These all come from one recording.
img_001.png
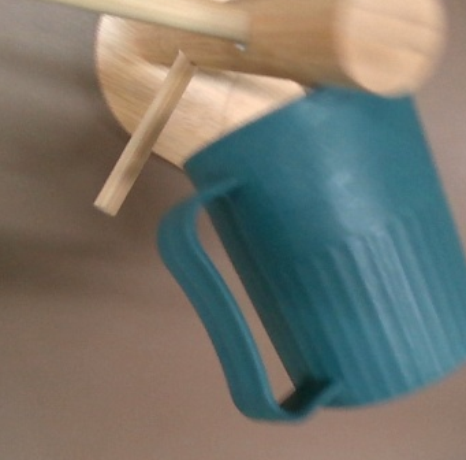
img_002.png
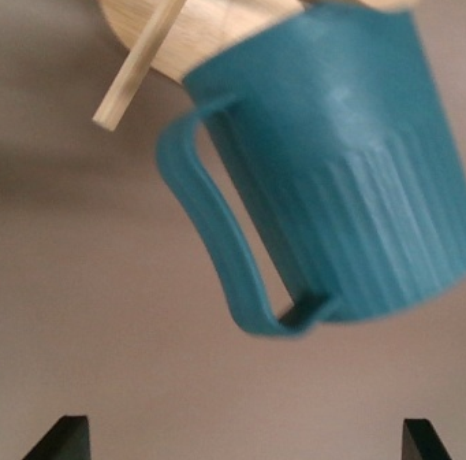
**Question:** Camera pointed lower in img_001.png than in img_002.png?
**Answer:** no

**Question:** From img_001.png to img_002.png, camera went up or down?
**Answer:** down

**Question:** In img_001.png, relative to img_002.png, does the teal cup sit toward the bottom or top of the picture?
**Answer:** bottom

